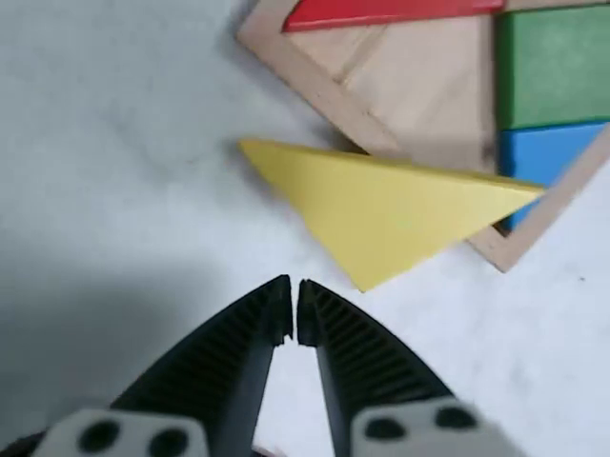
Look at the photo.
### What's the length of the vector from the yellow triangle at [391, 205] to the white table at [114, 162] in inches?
3.9 inches

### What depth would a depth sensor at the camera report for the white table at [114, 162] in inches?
6.2 inches

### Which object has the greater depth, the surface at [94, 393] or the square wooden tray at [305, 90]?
the surface at [94, 393]

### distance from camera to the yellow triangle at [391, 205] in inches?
5.9 inches

